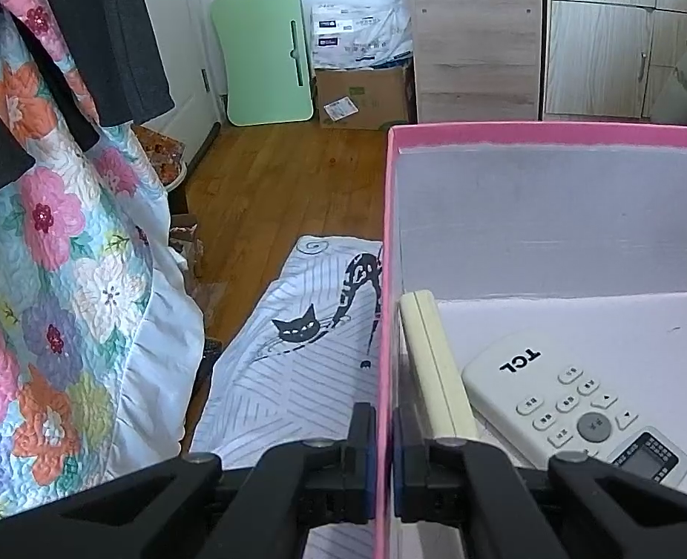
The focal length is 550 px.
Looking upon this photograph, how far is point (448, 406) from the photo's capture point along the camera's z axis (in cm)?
18.4

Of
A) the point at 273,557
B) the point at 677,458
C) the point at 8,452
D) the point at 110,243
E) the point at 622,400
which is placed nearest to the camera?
the point at 273,557

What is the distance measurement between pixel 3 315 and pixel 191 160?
146.1 cm

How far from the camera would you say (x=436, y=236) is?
272 millimetres

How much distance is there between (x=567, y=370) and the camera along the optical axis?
0.760ft

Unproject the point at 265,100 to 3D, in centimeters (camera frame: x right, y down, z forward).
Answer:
(-33.0, -74.8, 222.2)

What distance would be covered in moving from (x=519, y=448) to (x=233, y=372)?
15.3 centimetres

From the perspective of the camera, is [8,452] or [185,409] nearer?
[8,452]

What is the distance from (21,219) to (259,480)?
0.831m

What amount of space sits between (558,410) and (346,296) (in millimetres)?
139

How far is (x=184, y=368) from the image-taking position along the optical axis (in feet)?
3.446

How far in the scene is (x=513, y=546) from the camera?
0.062 m

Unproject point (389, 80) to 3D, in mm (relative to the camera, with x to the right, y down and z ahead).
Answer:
(163, -725, 1922)

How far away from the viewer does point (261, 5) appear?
1.980m

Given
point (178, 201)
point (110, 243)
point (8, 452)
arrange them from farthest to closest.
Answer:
1. point (178, 201)
2. point (110, 243)
3. point (8, 452)

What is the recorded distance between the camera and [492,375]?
23.8 centimetres

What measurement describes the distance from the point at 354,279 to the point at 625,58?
1.760 meters

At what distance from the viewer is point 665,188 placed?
0.785ft

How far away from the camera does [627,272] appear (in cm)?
27.4

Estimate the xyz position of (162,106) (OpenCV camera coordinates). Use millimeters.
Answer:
(-260, -247, 737)

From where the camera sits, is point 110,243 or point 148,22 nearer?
point 148,22

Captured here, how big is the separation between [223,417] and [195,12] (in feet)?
6.978
